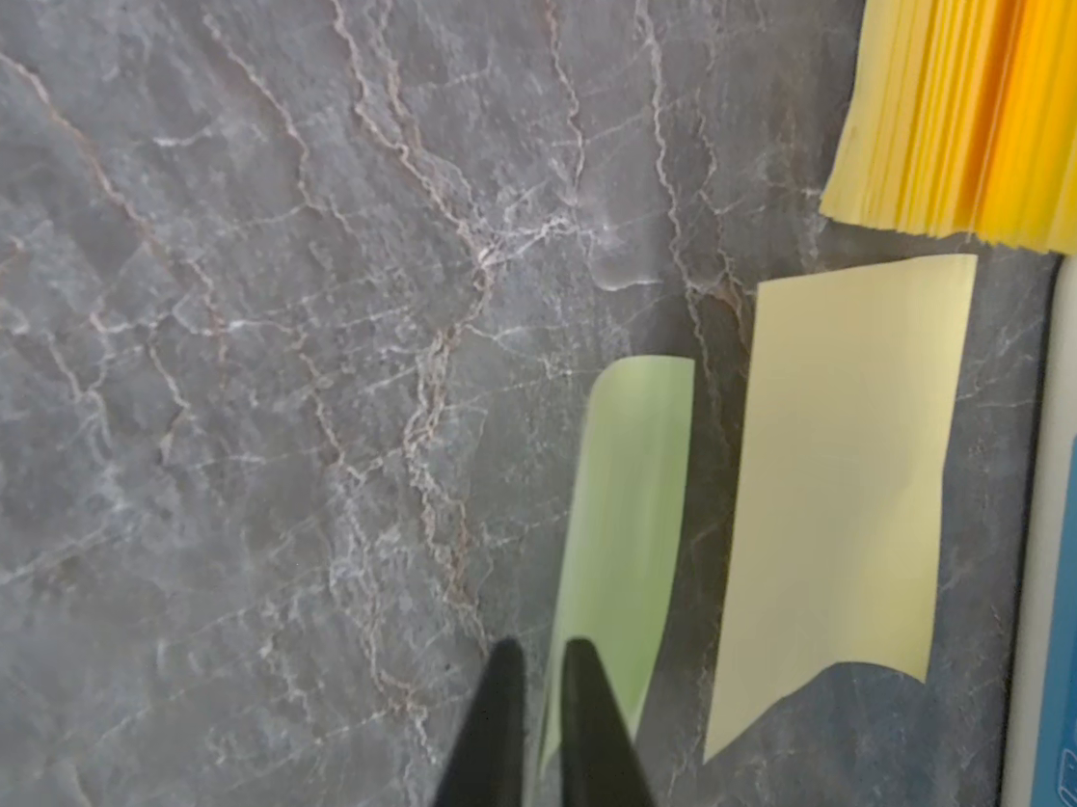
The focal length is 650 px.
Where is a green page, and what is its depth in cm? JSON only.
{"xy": [627, 505], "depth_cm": 13.5}
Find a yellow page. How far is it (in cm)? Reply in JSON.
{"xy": [845, 468], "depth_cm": 15.8}
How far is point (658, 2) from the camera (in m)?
0.122
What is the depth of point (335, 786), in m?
0.132
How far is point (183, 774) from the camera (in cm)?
12.1
